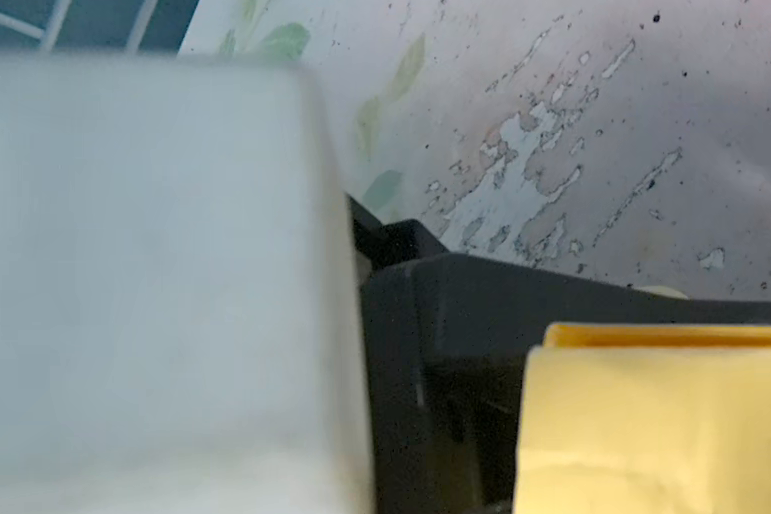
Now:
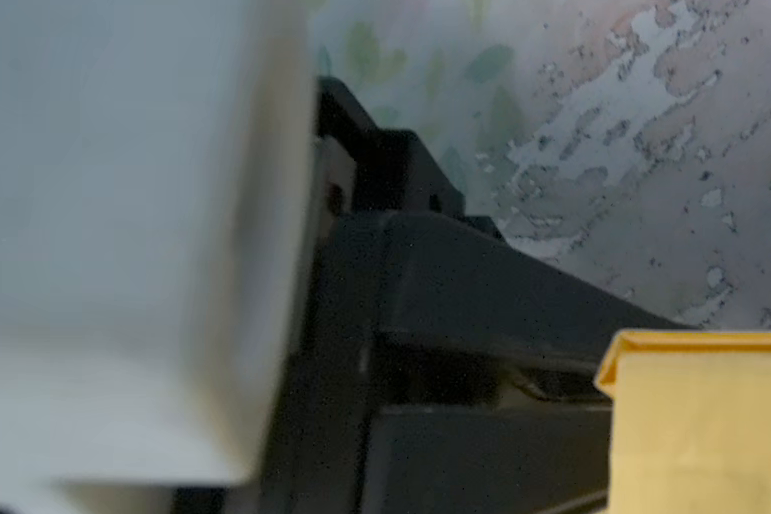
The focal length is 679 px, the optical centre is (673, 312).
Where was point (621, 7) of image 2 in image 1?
[489, 118]
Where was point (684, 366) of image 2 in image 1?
moved
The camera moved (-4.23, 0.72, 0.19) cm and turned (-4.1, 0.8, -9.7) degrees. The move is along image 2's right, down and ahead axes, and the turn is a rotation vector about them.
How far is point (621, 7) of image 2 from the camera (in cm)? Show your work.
Match in image 1: (489, 118)
Lens distortion: small, but non-square pixels can throw off triangulation
Depth by eye ≈ 26.4 cm
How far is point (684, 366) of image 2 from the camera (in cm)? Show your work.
Match in image 1: it moved, so can't triangulate
Depth by eye ≈ 8.8 cm
